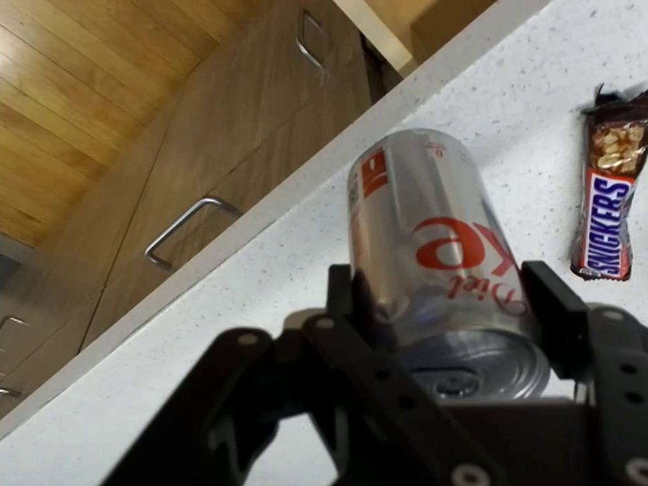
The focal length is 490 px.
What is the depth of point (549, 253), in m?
0.319
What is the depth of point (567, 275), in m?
0.334
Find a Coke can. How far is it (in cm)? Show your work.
Position in the image: (434, 265)
Edges: (369, 299), (509, 248)
Size in the image = √((509 − 369)² + (299 − 248)²) = 149 px
Actual size ≈ 4.6 cm
Depth = focal length × actual size / size in the image = 490 × 4.6 / 149 = 15.1 cm
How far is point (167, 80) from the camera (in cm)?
111.0
